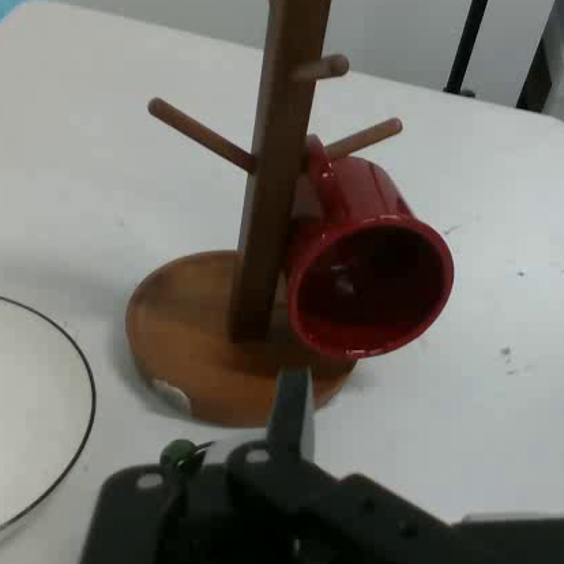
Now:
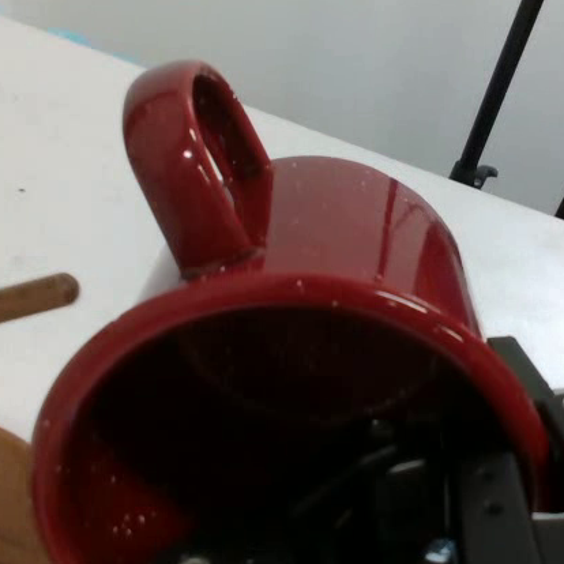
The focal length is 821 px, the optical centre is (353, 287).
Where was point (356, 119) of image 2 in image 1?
hidden
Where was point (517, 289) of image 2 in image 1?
[526, 161]
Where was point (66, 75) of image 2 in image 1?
[171, 52]
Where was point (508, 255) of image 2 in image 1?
[513, 141]
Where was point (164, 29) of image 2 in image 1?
[176, 14]
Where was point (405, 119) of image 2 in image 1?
[380, 65]
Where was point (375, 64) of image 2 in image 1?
[353, 23]
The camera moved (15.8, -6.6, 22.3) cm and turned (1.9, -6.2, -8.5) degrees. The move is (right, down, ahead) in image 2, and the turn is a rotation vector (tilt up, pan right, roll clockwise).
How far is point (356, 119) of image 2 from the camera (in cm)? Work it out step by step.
In image 1: hidden, so can't triangulate
Depth by eye ≈ 104.1 cm
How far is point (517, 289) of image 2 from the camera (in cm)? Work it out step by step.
In image 1: (526, 161)
Lens distortion: small
Corrected for the turn = (526, 161) rotated by (-1.9, 6.2, 8.5) degrees = (635, 220)
Parallax in x = 635 - 517 = 118 px
Pixels from centre = 635 - 353 = 282 px
Depth = (focal length * move right - pixels from centre * move ahead) / parallax = (821 * 15.8 - 282 * 22.3) / 118 = (12971.8 - 6288.6) / 118 = 6683.2 / 118 = 56.6 cm
